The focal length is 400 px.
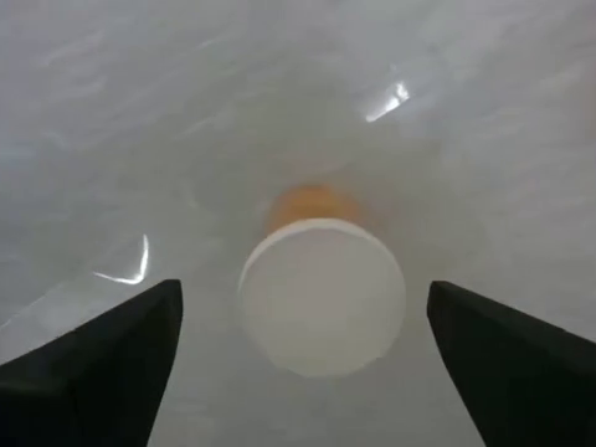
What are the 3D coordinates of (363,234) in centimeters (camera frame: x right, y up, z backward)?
(1.7, -0.3, -11.0)

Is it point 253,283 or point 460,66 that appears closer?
point 253,283

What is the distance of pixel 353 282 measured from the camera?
0.369 ft

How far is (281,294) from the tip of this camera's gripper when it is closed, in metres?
0.008

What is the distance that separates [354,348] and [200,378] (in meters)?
0.115

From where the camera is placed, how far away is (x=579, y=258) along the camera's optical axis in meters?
0.177

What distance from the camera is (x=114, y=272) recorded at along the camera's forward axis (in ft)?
0.596

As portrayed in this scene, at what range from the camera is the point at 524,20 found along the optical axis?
14.9cm

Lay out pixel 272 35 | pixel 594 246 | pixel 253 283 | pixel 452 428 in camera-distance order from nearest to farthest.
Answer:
1. pixel 253 283
2. pixel 272 35
3. pixel 594 246
4. pixel 452 428

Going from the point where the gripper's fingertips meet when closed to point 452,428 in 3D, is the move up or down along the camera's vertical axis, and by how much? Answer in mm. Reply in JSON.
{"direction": "down", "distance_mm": 84}

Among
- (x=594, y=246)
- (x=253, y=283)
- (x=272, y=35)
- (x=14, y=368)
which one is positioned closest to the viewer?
(x=14, y=368)

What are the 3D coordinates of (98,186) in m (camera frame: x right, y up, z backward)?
(-0.086, 0.016, -0.169)

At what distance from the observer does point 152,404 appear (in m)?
0.084

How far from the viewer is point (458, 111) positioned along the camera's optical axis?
159 mm

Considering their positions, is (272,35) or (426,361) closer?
(272,35)

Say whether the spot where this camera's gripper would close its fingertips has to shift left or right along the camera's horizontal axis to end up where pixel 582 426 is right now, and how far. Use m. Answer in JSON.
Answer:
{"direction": "right", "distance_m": 0.041}

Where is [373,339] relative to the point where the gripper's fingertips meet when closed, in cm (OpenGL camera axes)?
(1.8, -1.3, -0.5)

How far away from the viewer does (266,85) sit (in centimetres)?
15.6

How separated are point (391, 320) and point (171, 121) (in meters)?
0.113

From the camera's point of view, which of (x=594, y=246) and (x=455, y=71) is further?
(x=594, y=246)

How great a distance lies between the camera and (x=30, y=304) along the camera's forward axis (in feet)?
0.615

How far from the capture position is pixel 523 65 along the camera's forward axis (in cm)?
15.3

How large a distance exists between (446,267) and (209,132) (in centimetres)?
11.6

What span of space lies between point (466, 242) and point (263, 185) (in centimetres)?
8.9

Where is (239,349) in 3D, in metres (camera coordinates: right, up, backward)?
(-0.029, -0.062, -0.195)

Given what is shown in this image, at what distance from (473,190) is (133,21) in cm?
14.9

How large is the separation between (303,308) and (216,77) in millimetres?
96
